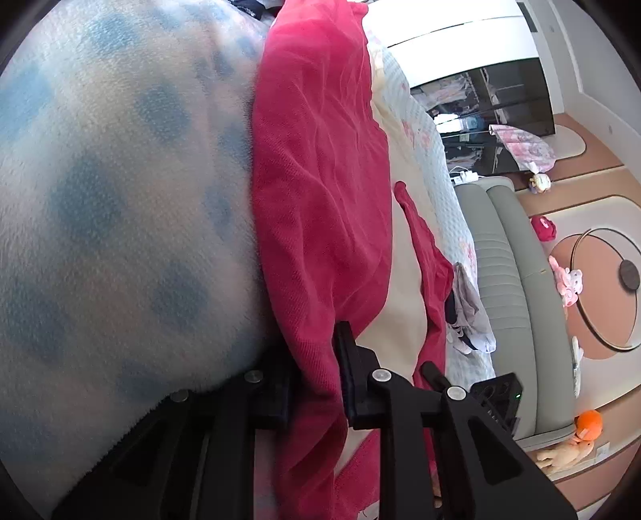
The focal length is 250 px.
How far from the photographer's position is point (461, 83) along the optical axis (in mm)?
1330

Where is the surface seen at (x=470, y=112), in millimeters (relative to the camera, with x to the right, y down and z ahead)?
(1339, -1314, 1502)

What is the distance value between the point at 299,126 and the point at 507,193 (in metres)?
1.673

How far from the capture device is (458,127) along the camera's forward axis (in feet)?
5.375

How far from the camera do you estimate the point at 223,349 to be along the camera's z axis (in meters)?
0.073

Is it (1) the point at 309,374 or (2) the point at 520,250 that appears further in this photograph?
(2) the point at 520,250

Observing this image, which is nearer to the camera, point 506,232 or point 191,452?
point 191,452

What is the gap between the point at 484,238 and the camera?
103.2cm

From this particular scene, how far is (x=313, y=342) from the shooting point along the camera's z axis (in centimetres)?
7.8

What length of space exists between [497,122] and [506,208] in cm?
105.6

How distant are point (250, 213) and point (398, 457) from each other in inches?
3.44

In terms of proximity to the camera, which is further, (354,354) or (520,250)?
(520,250)

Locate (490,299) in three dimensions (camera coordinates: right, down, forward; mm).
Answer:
(741, 144, 842)

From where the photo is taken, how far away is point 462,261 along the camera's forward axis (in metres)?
0.658

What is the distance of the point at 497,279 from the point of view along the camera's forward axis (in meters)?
0.882

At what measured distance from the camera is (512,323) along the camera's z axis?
753 millimetres

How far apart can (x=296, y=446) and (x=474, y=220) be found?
1.404 m

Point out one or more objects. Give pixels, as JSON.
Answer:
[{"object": "cream sheet", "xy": [400, 320]}]
